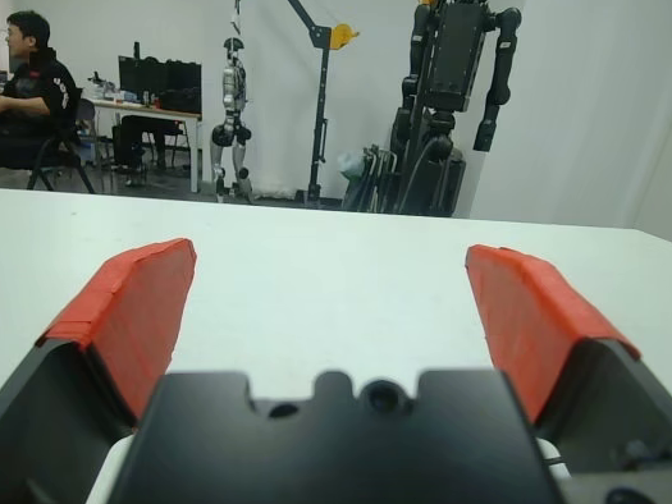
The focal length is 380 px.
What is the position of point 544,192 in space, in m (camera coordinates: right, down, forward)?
(1.425, -0.403, 2.691)

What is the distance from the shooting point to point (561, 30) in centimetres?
241.1

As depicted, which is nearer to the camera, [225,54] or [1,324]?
[1,324]

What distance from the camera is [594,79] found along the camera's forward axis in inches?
97.90

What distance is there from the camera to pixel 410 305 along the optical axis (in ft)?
1.26

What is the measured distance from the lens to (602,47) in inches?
95.78

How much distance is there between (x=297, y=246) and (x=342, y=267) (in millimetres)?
107

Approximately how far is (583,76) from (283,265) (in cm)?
278.3

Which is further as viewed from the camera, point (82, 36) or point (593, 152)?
point (82, 36)

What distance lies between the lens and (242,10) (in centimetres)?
286.4

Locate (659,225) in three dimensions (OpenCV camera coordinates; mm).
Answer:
(2112, -170, 2533)

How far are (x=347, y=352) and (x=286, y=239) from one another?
31.6 centimetres

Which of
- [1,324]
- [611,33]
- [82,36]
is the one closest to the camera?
[1,324]

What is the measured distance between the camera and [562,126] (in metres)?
2.57

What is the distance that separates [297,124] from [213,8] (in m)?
0.95

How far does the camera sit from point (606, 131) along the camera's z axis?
101.21 inches

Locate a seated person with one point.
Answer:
(18, 94)

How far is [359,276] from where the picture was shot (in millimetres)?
454
